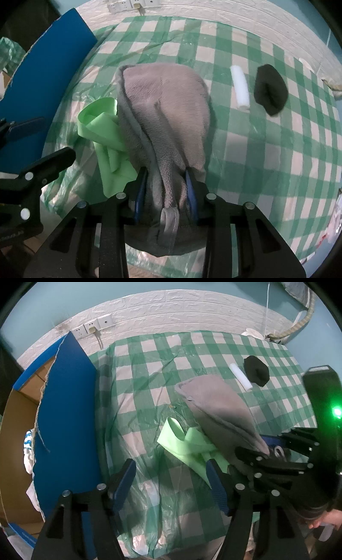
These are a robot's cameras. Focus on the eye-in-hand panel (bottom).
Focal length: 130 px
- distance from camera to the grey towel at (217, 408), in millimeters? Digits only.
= 160
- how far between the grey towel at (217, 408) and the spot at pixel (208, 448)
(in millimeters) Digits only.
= 53
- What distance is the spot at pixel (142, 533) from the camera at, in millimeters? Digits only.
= 125
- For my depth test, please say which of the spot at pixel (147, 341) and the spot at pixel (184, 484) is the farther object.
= spot at pixel (147, 341)
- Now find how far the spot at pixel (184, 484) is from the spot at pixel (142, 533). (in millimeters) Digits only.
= 90
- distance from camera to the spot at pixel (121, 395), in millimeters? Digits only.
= 194
